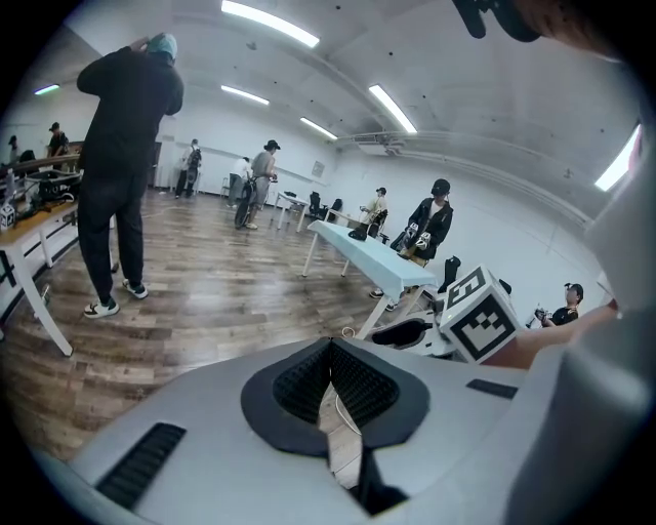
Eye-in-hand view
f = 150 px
Is the spot at column 217, row 179 more remote from the camera than the spot at column 433, row 272?
Answer: yes
Estimate the camera's range to the spot at column 294, row 191. (Unit: feet) Tell me briefly.
Answer: 18.0 ft.
From where this photo was taken, how far away is the spot at column 296, row 313? (Unit: feet) Answer in a sentence.
Answer: Its depth is about 4.6 ft.
Say whether the spot at column 424, row 338 is located less than 0.3 ft from the camera that shot this.
Answer: no
Calculate the distance from the spot at column 217, row 179 to the spot at column 284, row 269. (Unit: feet) Tell me briefly.
Answer: approx 14.7 ft
